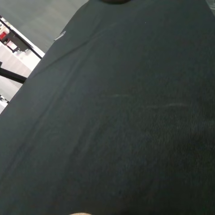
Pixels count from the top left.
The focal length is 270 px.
farther from camera (point <71, 54> vs point <154, 105>)	point <71, 54>
distance point <192, 12> to the cloth at pixel <108, 135>	17.6 cm
the cloth at pixel <108, 135> observed depth	26.3 cm
point <213, 123> to point <154, 105> straight line	6.8 cm
point <172, 61> camera distance	27.3 cm
